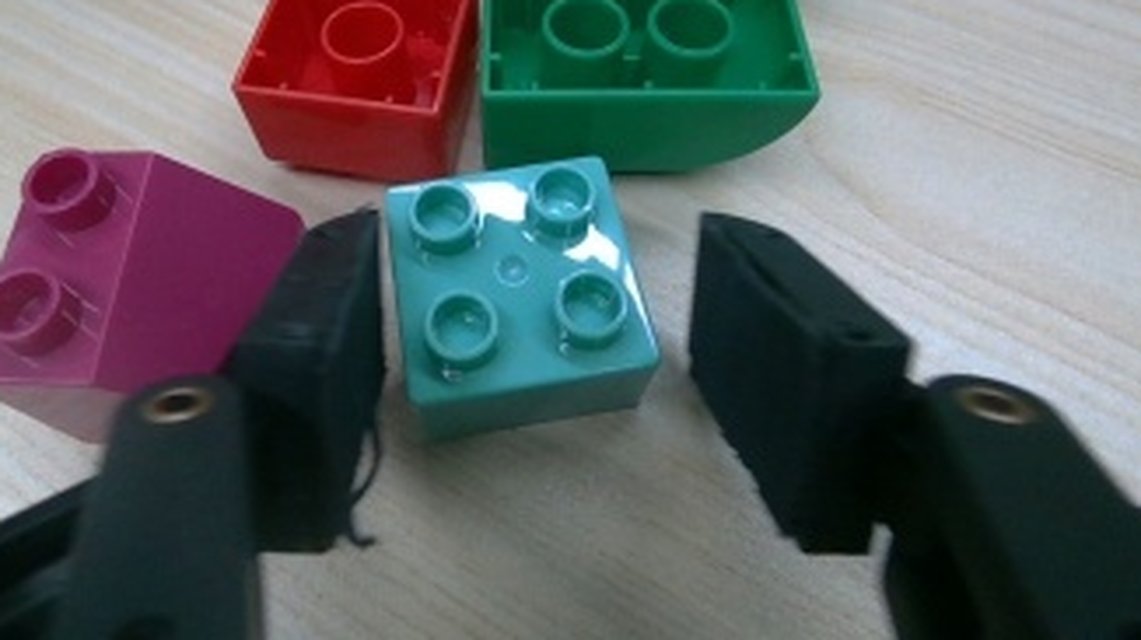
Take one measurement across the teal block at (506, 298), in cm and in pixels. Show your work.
Real size ≈ 3.1 cm
Endpoints: (401, 316), (636, 277)
Size in pixels = √((636 − 401)² + (316 − 277)²) = 238 px
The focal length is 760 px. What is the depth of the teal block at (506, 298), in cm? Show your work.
Depth = focal length × real size ÷ size in pixels = 760 × 3.1 ÷ 238 = 9.9 cm
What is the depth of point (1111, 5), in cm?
14.6
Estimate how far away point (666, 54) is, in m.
0.11
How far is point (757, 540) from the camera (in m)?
0.10
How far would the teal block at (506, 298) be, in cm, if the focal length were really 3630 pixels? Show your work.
Depth = focal length × real size ÷ size in pixels = 3630 × 3.1 ÷ 238 = 47.3 cm
